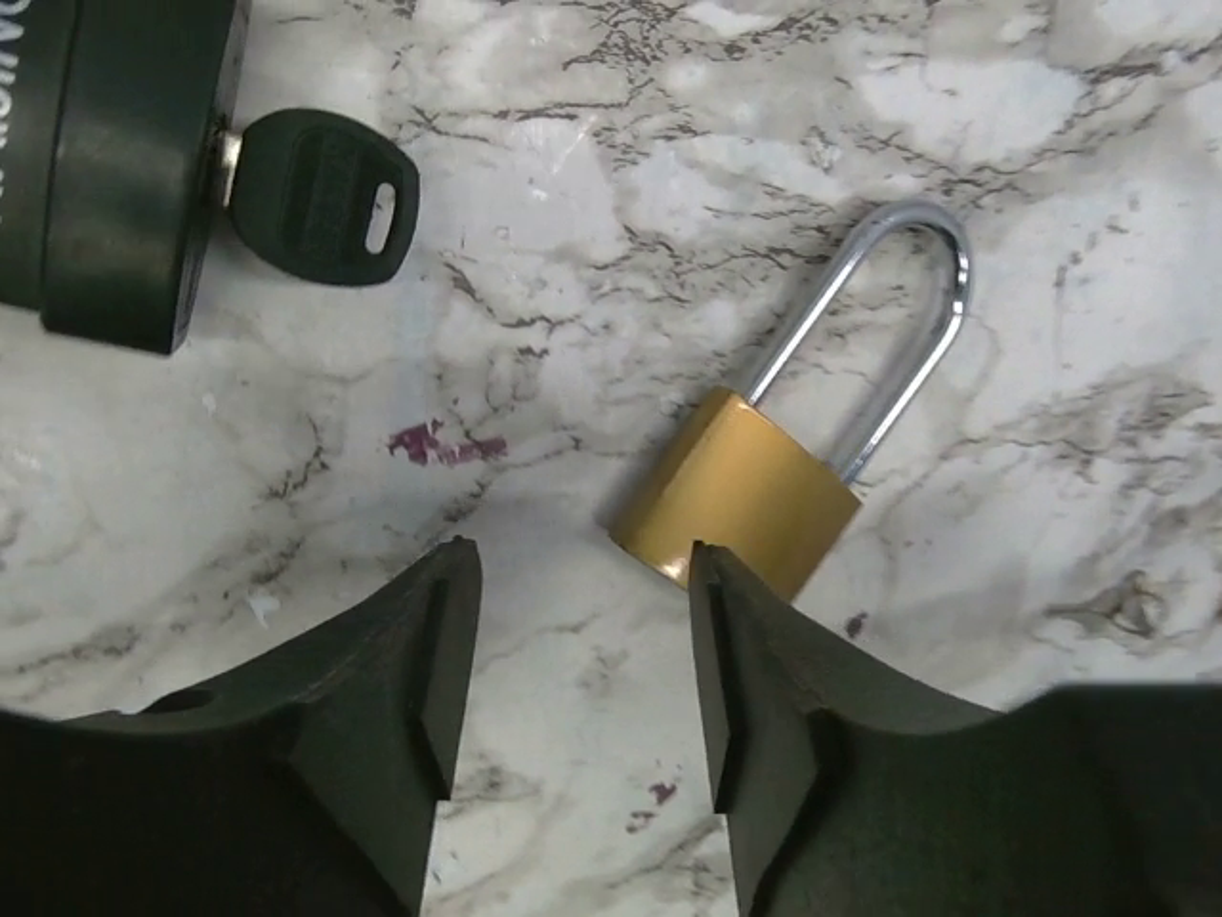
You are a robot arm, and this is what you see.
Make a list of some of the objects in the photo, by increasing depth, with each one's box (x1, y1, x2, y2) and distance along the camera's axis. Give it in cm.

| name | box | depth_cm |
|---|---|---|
| dark green lock | [0, 0, 418, 353] | 9.8 |
| dark green key | [227, 109, 420, 287] | 11.7 |
| brass padlock | [611, 201, 972, 602] | 17.7 |

